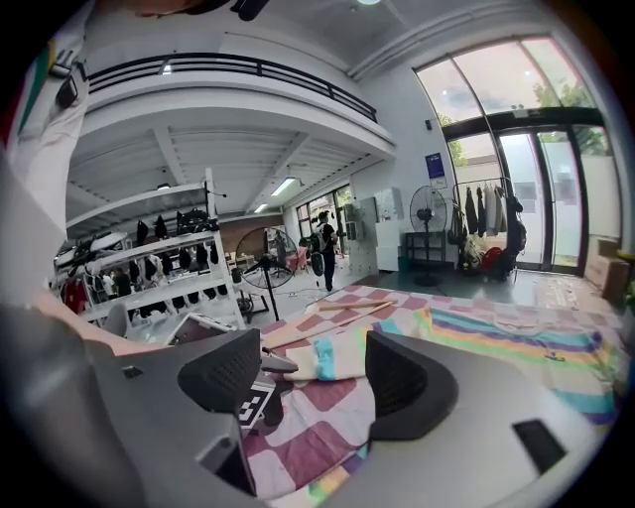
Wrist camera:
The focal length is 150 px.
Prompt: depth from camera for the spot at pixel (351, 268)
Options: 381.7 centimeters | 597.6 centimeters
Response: 381.7 centimeters

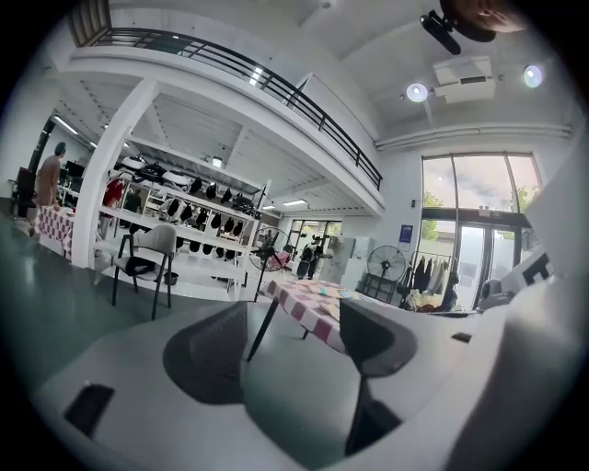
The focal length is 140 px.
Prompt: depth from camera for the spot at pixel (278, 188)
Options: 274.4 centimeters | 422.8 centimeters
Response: 422.8 centimeters

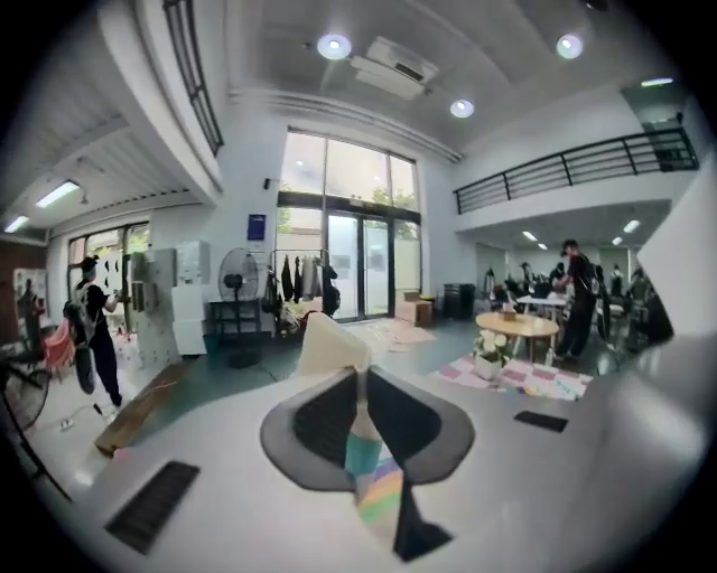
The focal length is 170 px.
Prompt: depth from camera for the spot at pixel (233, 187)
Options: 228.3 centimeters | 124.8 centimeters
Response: 228.3 centimeters

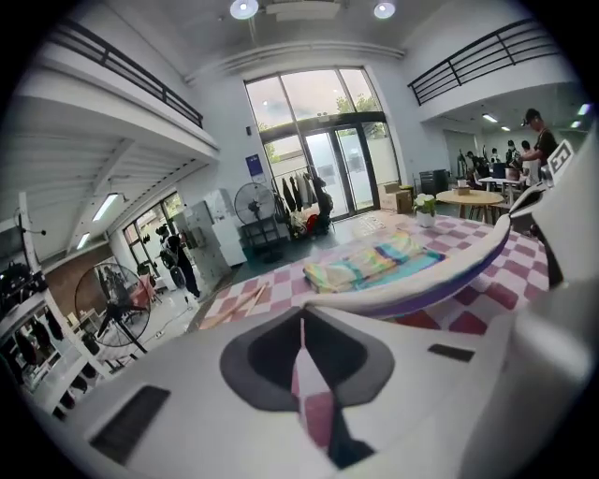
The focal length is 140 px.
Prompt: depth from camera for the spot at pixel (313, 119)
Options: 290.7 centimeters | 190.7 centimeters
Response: 290.7 centimeters

